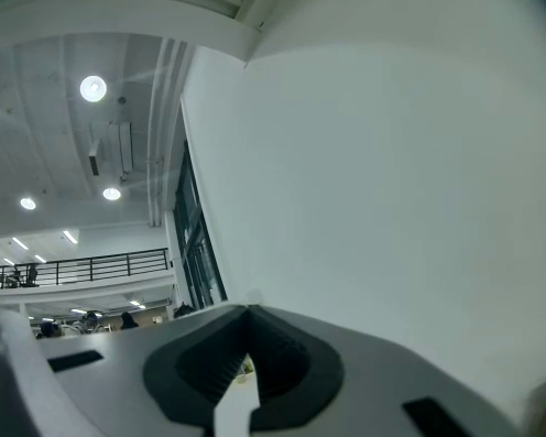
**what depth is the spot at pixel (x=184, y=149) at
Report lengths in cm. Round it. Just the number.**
344

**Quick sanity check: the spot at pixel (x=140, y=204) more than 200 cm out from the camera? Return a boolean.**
true

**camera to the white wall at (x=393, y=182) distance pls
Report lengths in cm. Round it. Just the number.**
38

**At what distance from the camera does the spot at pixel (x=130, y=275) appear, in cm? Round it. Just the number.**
397

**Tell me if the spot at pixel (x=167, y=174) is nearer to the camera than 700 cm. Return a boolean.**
true

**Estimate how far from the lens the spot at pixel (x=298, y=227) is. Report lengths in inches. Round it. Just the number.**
25

